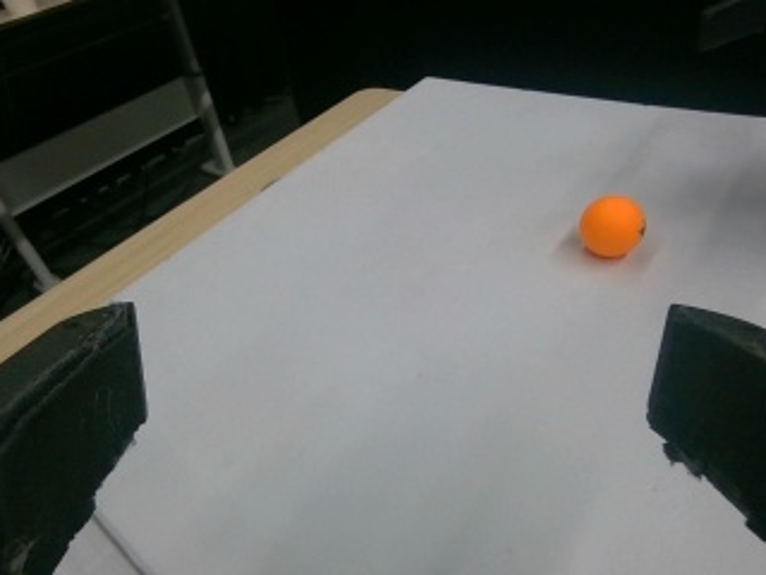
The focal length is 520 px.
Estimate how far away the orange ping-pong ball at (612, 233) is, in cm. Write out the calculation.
Real size ≈ 4.1 cm
Edge pixels: (612, 195), (612, 257)
Apparent size = 257 − 195 = 62 px
Distance from the camera = focal length × real size ÷ apparent size = 520 × 4.1 ÷ 62 = 34.4 cm
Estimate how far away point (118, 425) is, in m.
0.08
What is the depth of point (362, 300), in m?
0.36
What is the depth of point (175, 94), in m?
1.79
